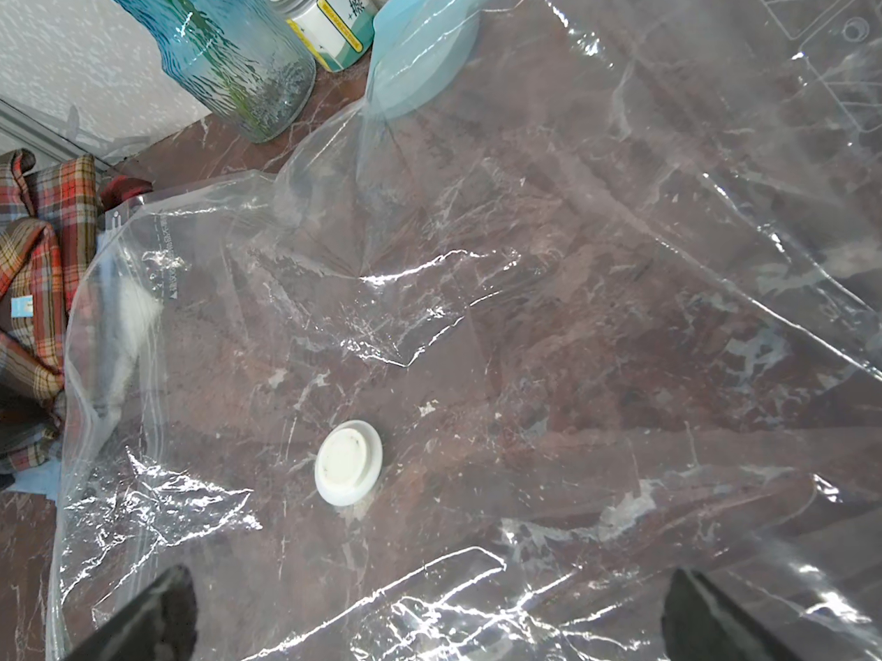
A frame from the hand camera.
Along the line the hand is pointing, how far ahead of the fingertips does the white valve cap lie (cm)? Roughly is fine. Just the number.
19
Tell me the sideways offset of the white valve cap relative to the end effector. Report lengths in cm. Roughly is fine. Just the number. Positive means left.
6
